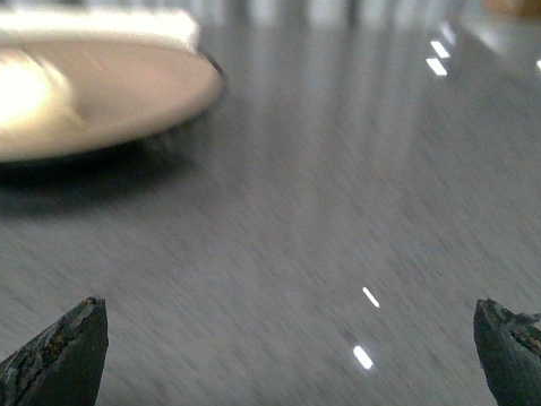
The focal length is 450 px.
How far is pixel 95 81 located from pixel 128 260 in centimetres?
17.7

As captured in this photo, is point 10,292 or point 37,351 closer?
point 37,351

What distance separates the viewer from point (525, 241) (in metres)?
0.225

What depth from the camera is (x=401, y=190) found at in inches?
9.78

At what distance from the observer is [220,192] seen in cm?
23.1

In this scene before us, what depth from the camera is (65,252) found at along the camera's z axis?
18.5 cm

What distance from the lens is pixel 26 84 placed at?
251 millimetres

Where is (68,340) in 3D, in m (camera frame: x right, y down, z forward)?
(-0.037, 0.025, 0.080)

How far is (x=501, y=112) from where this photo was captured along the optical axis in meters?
0.368

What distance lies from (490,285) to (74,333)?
175 millimetres

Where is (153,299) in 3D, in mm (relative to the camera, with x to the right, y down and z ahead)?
(-45, 37, 168)

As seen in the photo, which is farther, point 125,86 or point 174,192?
point 125,86

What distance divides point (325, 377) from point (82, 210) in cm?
13.5

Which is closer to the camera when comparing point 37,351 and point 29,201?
point 37,351

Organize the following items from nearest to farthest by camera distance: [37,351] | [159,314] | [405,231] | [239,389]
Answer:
[37,351]
[239,389]
[159,314]
[405,231]

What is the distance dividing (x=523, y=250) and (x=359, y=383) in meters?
0.120

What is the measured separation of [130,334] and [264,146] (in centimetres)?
15.4

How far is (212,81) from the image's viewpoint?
31.0cm

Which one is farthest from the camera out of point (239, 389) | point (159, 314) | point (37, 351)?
point (159, 314)

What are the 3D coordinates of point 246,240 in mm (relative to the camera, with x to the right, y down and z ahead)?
(-11, 17, 201)

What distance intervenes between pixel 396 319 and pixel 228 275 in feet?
0.222

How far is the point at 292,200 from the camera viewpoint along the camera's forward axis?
231 mm

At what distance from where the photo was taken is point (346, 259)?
0.653 ft
